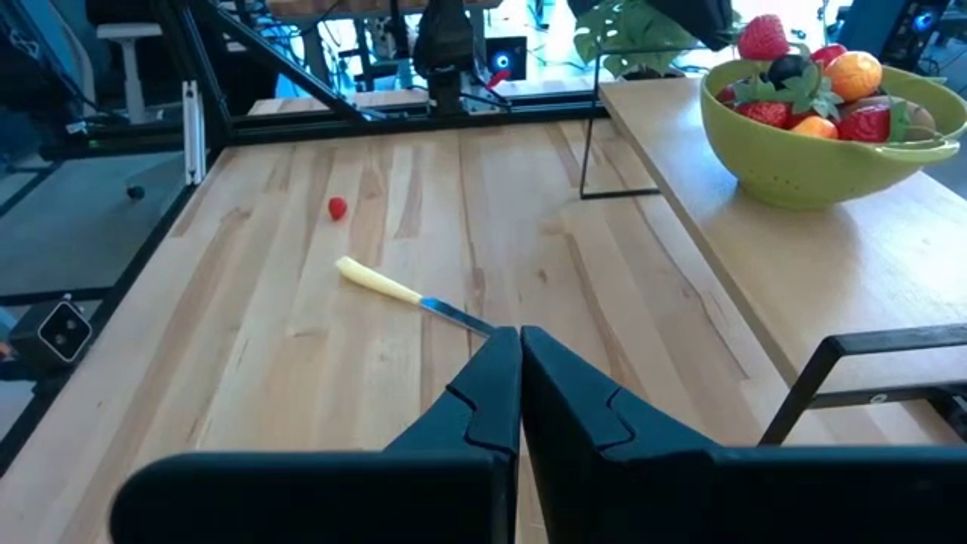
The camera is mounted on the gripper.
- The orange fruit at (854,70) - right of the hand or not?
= yes
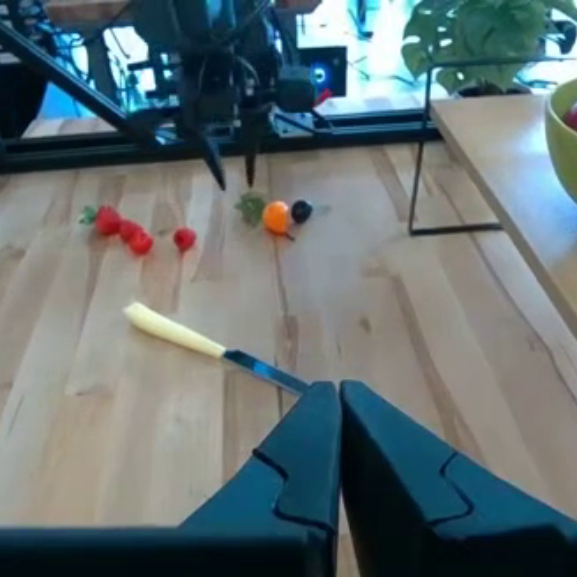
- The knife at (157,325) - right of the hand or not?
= no
